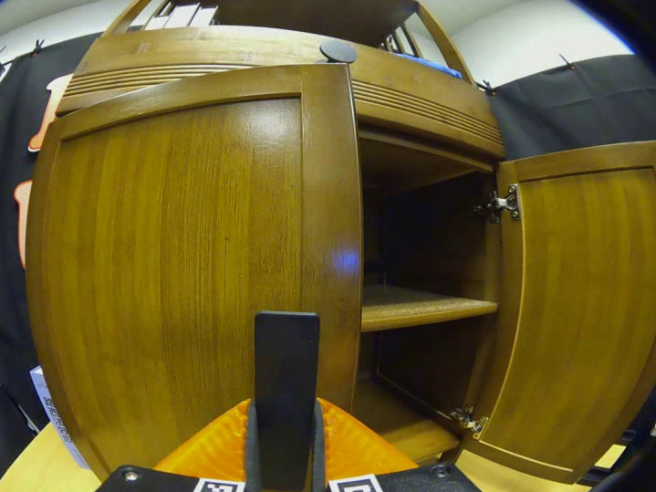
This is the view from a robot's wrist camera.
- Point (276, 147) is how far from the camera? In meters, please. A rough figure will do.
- 0.17 meters
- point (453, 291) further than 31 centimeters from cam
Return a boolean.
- true
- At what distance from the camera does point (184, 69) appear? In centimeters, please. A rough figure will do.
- 21 centimeters
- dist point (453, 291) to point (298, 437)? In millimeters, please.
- 397 millimeters
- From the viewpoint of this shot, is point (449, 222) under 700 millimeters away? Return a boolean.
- true
